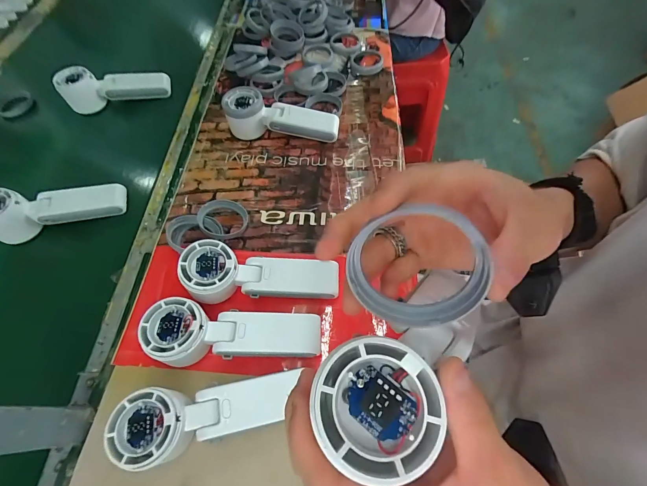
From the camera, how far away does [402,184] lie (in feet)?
0.404

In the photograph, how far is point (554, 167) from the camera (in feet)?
4.491

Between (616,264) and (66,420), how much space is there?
0.470m

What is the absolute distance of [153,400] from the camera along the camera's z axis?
0.259 m

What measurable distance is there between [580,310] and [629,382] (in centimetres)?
7.6

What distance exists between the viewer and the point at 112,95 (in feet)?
1.717

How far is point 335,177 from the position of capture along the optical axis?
43.5 cm

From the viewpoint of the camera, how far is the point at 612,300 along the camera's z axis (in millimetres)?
237

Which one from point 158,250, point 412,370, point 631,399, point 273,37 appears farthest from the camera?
point 273,37

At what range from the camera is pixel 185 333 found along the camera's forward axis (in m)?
0.288

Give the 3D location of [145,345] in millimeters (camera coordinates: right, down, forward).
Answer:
(-159, 91, 277)

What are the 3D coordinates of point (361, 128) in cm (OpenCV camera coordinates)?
(5.9, -17.6, 48.0)

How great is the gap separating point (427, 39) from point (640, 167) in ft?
2.423

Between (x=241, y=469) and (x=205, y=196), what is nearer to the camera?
(x=241, y=469)

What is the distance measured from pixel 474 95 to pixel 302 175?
1.513m

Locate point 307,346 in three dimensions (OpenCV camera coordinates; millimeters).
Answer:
(-16, 102, 305)

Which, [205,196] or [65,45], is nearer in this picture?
[205,196]

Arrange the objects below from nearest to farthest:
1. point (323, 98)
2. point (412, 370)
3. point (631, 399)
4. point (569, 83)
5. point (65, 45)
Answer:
point (412, 370)
point (631, 399)
point (323, 98)
point (65, 45)
point (569, 83)

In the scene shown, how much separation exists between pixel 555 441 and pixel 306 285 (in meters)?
0.250

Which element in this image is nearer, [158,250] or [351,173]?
[158,250]

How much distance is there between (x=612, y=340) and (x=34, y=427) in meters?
0.448

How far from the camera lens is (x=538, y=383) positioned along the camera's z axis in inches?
12.06

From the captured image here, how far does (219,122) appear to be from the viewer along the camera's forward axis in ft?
1.620
